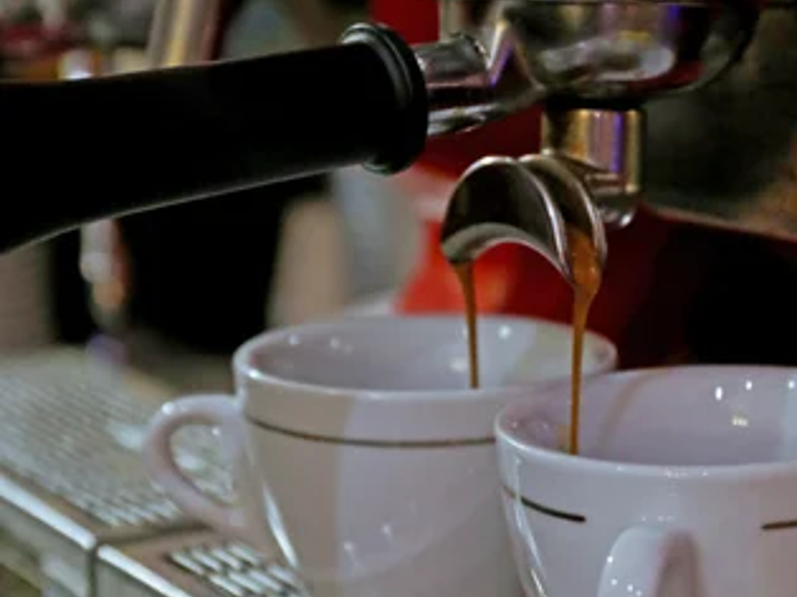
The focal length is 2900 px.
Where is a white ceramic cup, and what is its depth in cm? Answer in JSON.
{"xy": [373, 464], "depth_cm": 65.8}
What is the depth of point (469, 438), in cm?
65.7
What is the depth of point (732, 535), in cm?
58.3
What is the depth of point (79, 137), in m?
0.55
